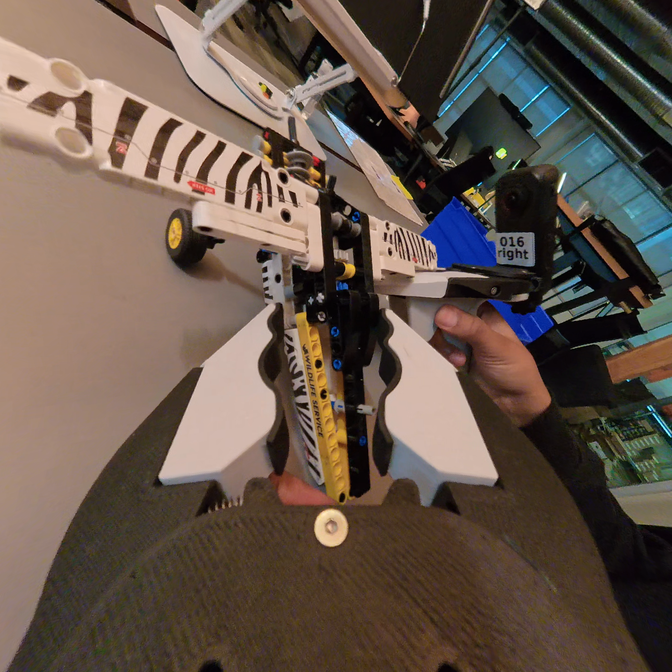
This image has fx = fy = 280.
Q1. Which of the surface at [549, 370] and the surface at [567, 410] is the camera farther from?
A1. That would be the surface at [567, 410].

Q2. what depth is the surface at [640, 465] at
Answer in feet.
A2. Close to 12.9 feet.

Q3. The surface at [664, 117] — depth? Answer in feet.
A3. Somewhere near 11.7 feet.

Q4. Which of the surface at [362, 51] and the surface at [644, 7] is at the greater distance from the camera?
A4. The surface at [644, 7], by depth.

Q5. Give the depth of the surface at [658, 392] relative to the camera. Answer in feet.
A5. Roughly 14.8 feet.

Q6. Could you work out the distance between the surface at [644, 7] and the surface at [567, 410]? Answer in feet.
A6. Roughly 15.4 feet in a straight line.

